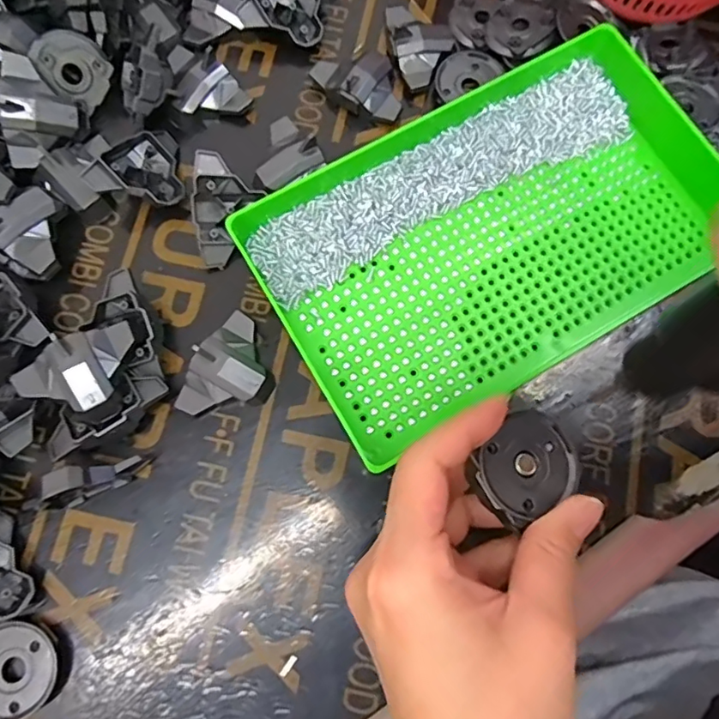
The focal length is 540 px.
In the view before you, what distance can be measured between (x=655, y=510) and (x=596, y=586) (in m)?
0.051

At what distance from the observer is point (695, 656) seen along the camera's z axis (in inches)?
11.19

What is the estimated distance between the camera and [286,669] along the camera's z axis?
0.263 meters

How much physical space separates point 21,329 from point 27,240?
0.156 feet

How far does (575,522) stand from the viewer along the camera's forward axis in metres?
0.206

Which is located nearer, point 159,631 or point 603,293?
point 159,631

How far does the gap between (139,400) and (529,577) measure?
19.9 centimetres

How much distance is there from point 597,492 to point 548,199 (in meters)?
0.164

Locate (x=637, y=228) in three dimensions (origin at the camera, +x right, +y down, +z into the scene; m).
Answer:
(0.158, -0.074, 0.309)

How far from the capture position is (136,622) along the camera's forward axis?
269 millimetres

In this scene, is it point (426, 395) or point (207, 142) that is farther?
point (207, 142)

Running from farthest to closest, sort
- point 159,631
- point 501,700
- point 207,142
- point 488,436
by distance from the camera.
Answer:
point 207,142
point 159,631
point 488,436
point 501,700

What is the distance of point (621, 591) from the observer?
269 millimetres

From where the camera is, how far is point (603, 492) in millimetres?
285

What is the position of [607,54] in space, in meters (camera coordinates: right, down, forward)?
(0.142, -0.175, 0.312)

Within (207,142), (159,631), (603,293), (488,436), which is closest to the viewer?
(488,436)

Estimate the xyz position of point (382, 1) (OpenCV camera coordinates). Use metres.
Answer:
(0.015, -0.235, 0.357)

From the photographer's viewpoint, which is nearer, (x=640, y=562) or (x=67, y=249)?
(x=640, y=562)

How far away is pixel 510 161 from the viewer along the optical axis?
30.9cm

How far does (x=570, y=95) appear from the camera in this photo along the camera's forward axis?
12.41 inches

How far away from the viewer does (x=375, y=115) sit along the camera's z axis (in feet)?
1.078

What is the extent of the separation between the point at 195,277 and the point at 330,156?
0.109m

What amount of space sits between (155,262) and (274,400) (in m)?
0.107
